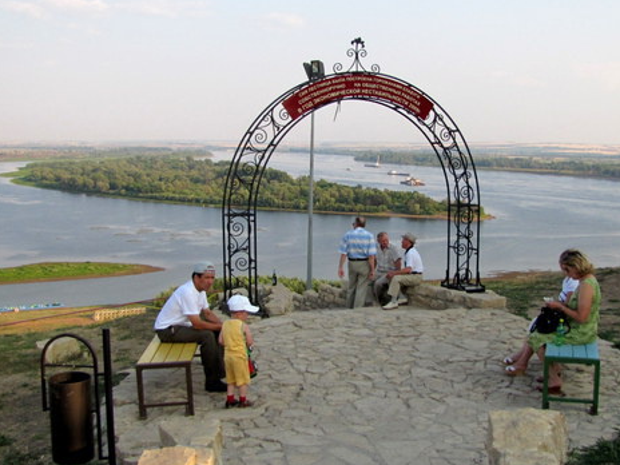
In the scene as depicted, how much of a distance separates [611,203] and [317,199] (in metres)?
33.7

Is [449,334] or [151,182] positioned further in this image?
[151,182]

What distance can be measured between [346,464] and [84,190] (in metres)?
80.8

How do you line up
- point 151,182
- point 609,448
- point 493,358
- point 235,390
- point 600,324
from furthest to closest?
point 151,182
point 600,324
point 493,358
point 235,390
point 609,448

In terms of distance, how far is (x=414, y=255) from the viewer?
29.0ft

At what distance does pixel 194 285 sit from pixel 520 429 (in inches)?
123

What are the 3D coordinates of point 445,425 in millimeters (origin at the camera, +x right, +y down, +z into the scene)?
(989, 1406, 4675)

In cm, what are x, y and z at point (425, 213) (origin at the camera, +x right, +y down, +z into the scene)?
(853, -143, 4731)

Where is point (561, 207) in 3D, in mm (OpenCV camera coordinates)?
(23511, -2306, 59154)

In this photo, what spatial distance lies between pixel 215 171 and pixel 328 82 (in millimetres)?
73016

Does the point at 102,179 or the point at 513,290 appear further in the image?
the point at 102,179

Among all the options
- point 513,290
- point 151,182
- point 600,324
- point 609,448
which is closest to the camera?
point 609,448

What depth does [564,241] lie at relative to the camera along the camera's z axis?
134 ft

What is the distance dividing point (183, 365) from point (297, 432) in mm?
1022

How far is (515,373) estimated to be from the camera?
5672mm

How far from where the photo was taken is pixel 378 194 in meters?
48.6

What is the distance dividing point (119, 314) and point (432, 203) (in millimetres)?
31290

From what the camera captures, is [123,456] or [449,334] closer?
[123,456]

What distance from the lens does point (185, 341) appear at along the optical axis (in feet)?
18.4

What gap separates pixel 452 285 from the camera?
9469mm

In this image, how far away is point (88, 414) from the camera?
11.9 feet

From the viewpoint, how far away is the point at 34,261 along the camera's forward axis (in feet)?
130

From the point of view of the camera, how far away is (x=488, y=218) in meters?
49.5
